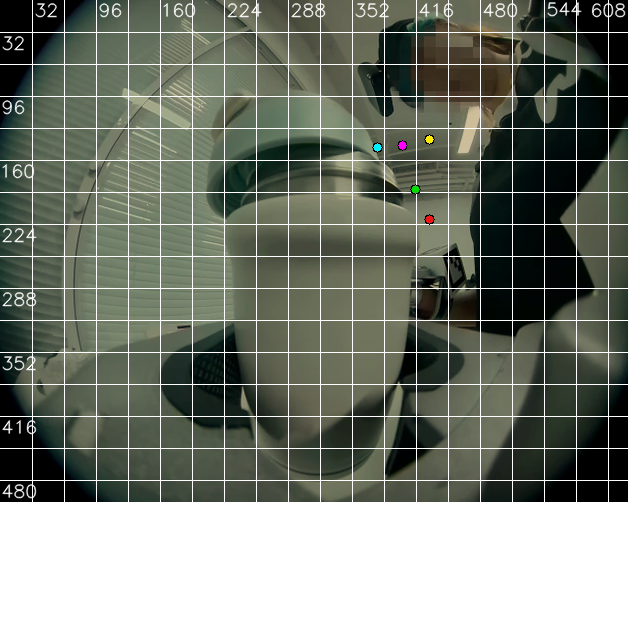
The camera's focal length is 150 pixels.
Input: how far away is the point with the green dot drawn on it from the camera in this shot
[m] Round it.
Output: 2.5 m
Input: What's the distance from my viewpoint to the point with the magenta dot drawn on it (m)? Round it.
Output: 2.3 m
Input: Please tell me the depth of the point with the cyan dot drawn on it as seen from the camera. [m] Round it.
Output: 2.4 m
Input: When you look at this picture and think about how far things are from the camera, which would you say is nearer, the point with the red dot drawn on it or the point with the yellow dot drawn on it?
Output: The point with the yellow dot drawn on it
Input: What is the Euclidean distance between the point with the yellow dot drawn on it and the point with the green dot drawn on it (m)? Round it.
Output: 1.0 m
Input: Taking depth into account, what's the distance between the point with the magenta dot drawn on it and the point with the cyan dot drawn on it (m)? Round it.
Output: 0.5 m
